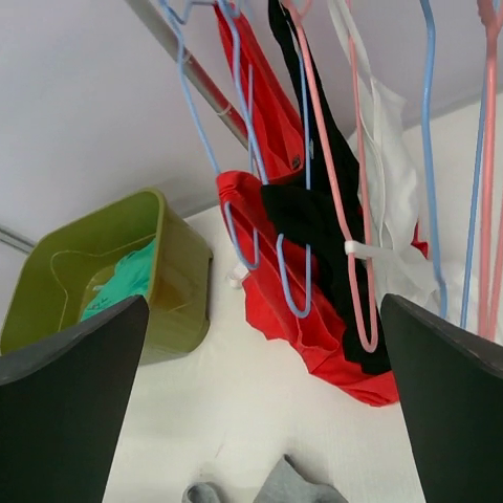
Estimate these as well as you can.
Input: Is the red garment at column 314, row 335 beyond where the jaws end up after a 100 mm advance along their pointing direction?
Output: yep
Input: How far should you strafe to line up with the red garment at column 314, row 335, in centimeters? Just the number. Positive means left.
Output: -6
